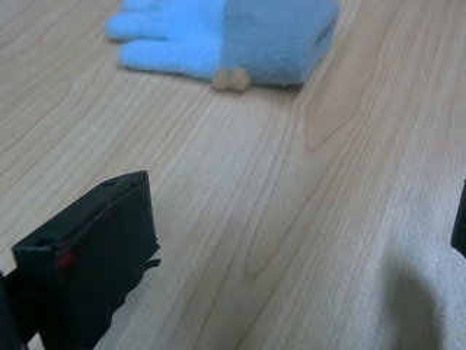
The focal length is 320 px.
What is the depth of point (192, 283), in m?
0.110
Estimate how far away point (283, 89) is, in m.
0.157
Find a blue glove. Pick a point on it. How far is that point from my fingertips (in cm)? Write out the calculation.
Where the fingertips would meet: at (300, 196), depth: about 11.4 cm
Blue glove: at (232, 43), depth: about 15.8 cm
Ahead = object depth - fingertip depth = 15.8 - 11.4 = 4.4 cm
Right of the fingertips: about -3.0 cm
Down from the fingertips: about -7.4 cm
Total distance = sqrt(ahead^2 + right^2 + down^2) = sqrt(4.4^2 + (-3.0)^2 + (-7.4)^2) = 9.1 cm
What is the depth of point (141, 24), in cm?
17.6
